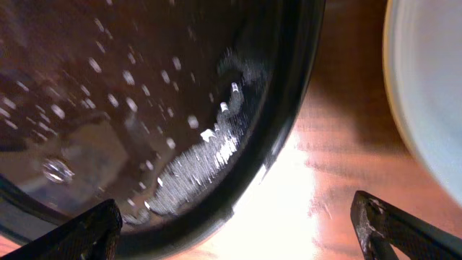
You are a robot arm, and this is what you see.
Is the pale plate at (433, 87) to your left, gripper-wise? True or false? false
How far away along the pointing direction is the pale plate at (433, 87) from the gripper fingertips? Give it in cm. 2.1 cm
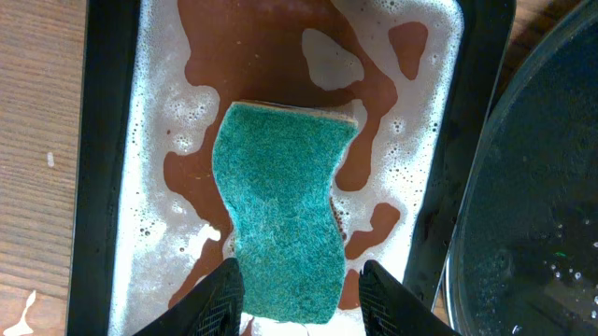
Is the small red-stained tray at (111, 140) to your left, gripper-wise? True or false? true
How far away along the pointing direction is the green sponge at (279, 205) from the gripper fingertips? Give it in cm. 6.2 cm
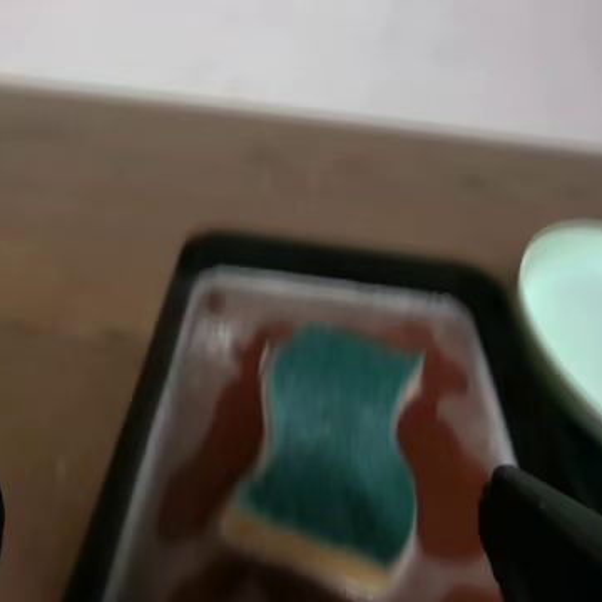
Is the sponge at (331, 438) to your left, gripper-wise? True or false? false
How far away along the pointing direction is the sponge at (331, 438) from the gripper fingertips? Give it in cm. 11.8 cm
